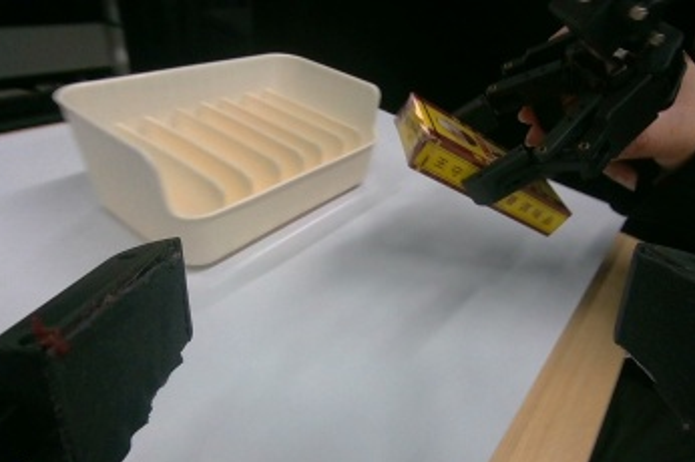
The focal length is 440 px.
in this photo, which way does the yellow box at (x=448, y=151) have to slide to end up at the cream divided tray at (x=227, y=143): right or left?
Answer:
left
if the fingers only open to 4 inches, is the cream divided tray at (x=227, y=143) narrow enough for them?
Answer:
nope
